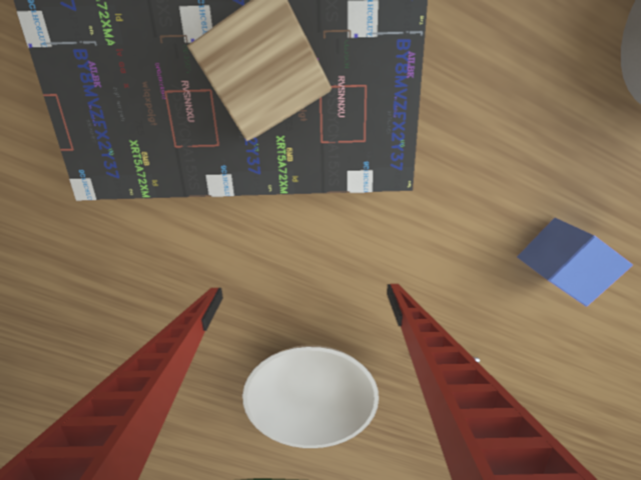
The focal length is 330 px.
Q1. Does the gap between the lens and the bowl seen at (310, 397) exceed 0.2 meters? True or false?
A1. true

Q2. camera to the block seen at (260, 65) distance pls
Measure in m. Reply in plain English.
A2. The estimated depth of the block seen at (260, 65) from the camera is 0.137 meters.

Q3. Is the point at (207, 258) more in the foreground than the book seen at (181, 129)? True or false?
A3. false

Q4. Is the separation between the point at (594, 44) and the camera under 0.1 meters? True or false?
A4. false

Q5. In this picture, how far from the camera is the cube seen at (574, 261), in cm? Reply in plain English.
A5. The cube seen at (574, 261) is at a depth of 18.9 centimeters.

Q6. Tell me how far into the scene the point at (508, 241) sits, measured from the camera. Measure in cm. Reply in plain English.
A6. The range from the camera to the point at (508, 241) is 22.2 centimeters.

